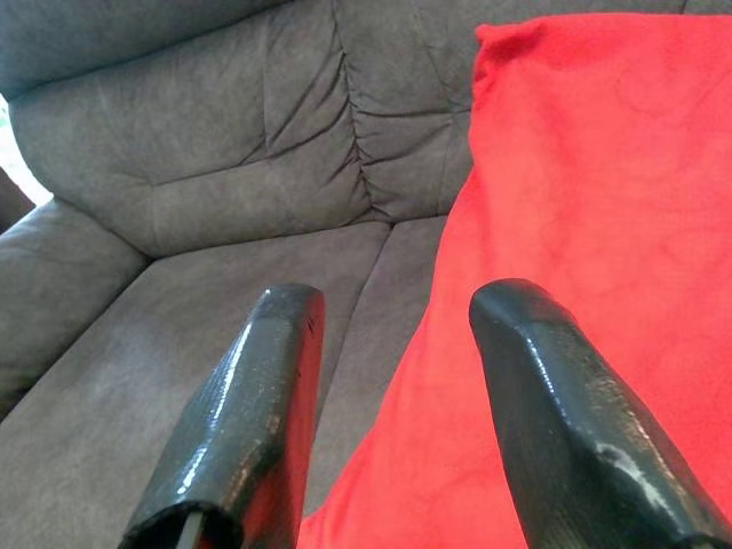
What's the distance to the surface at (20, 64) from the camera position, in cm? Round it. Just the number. 76
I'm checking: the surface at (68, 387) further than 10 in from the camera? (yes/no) yes
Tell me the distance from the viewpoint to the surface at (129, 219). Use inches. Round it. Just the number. 32
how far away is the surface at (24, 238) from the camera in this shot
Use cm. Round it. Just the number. 82
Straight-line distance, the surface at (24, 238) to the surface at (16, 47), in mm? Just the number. 315
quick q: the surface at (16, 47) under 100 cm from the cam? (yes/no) yes
